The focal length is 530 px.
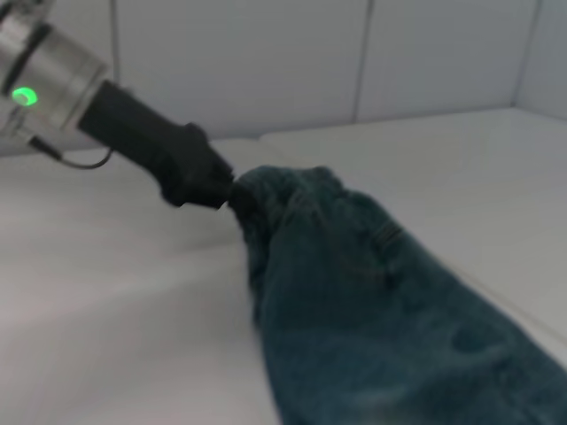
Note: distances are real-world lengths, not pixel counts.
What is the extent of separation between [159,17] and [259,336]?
0.459 m

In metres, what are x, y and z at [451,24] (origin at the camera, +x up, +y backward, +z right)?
(0.305, -0.868, 0.260)

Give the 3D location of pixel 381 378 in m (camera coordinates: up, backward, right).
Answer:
(-0.102, -0.332, 0.057)

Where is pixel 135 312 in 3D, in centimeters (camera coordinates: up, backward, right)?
(-7.2, -39.4, -11.2)

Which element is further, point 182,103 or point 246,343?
point 182,103

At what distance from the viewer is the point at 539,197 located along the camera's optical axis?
0.638 meters

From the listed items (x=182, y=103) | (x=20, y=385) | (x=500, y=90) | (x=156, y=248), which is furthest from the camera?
(x=500, y=90)

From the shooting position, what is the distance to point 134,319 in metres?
0.386

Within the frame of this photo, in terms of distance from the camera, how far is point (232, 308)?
1.319 feet

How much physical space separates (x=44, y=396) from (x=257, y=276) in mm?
172

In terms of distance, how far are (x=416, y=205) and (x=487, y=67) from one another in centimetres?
47.6

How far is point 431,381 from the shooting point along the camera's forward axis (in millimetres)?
329

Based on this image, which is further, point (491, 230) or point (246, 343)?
point (491, 230)

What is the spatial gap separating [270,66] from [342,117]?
0.154m

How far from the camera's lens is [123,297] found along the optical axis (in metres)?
0.411

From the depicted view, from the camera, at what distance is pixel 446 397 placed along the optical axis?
1.053 feet

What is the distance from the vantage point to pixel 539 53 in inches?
38.09

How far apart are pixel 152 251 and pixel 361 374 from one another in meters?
0.232

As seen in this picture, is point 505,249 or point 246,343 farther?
point 505,249

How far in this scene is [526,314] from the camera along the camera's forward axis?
0.414 metres

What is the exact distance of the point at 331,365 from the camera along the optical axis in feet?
1.123

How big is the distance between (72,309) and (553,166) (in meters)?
0.648

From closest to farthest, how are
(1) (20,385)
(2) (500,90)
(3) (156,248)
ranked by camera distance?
(1) (20,385), (3) (156,248), (2) (500,90)
